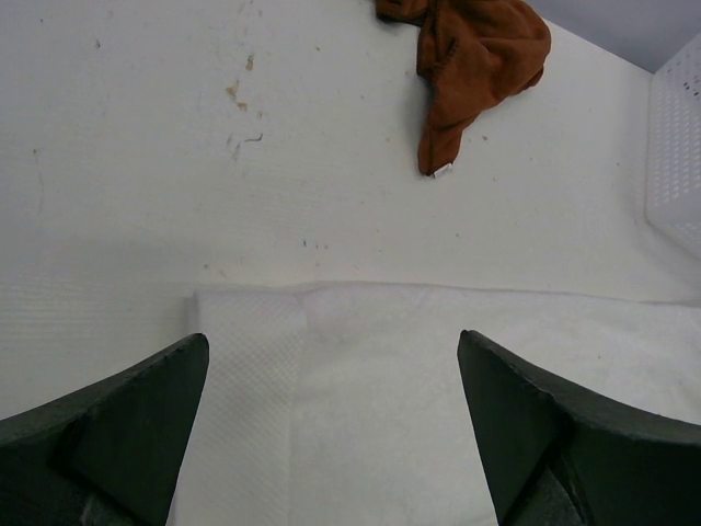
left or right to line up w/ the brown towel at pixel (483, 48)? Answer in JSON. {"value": "right"}
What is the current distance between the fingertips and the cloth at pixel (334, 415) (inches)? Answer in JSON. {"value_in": 7.5}
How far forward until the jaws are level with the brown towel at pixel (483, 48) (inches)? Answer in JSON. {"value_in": 14.1}
